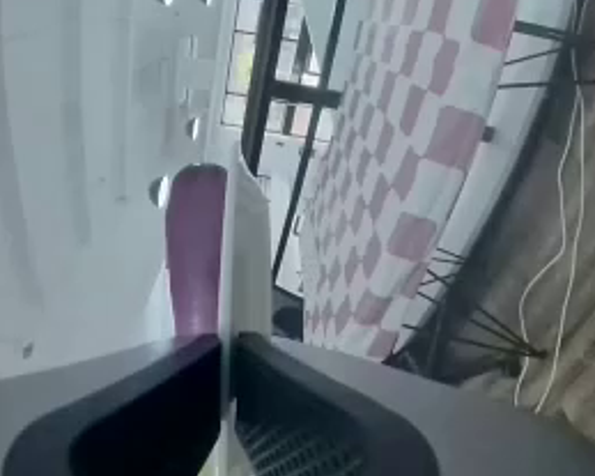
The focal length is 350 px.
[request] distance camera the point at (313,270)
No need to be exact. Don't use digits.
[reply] One hundred fifteen centimetres
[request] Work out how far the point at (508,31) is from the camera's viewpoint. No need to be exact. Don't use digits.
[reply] Forty centimetres
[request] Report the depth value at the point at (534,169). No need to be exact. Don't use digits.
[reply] One hundred seventeen centimetres
